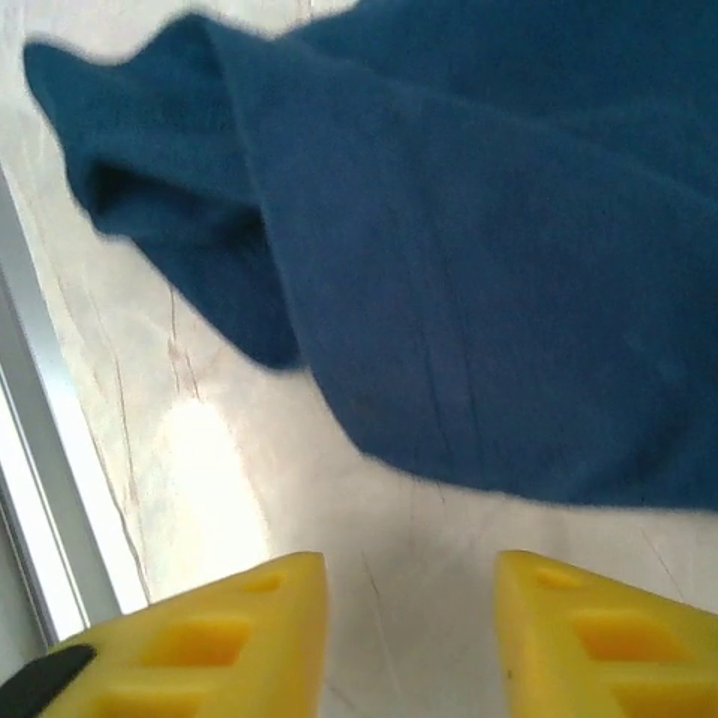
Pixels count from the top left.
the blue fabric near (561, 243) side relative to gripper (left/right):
right
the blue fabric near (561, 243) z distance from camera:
4 inches
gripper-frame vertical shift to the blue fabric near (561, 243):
2 inches up
